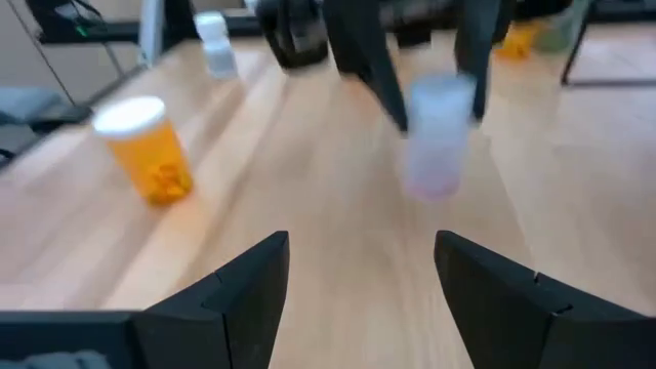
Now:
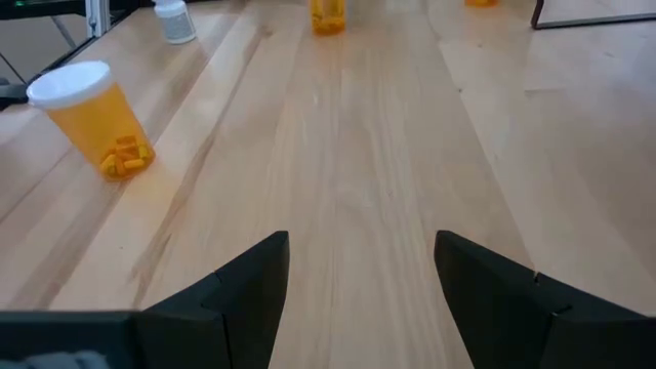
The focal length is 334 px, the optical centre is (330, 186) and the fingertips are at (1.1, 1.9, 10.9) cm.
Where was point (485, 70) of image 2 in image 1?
[514, 123]
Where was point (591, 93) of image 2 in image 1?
[618, 154]
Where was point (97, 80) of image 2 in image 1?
[153, 115]
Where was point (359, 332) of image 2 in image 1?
out of view
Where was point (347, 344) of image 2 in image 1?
out of view
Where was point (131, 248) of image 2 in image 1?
[168, 272]
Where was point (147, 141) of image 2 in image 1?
[187, 171]
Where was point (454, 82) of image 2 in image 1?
[484, 134]
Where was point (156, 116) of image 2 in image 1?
[195, 147]
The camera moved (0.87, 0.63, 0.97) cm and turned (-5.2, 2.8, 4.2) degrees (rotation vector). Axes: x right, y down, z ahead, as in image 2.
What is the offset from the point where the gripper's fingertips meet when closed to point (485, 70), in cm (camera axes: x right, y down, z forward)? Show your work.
In image 1: (514, 123)
Lens distortion: small, but the point shifts too little to triangulate reliably
Estimated depth ≈ 28.3 cm
Right of the camera ≈ 13.2 cm
Down from the camera ≈ -10.0 cm
Offset = (right, down, depth) - fingertips = (13.2, -10.0, 28.3) - (1.1, 1.9, 10.9) = (12.1, -11.9, 17.4) cm
Would closing now pinch that exact spot? no
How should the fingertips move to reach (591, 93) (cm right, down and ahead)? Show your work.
In image 1: (618, 154)
Lens distortion: small
Corrected for the turn = (618, 154) rotated by (5.2, -2.8, -4.2) degrees = (591, 105)
Disparity in y = 105 - 93 = 12 px
Pixels from centre = 105 - 186 = -81 px
Depth = (focal length × move down - pixels from centre × move ahead) / disparity = (334 × 0.63 - (-81) × 0.97) / 12 = (210.42 - (-78.57)) / 12 = 288.99 / 12 = 24.1 cm
Right of the camera ≈ 19.1 cm
Down from the camera ≈ -6.8 cm
Offset = (right, down, depth) - fingertips = (19.1, -6.8, 24.1) - (1.1, 1.9, 10.9) = (18.0, -8.7, 13.2) cm
Would closing now pinch that exact spot? no
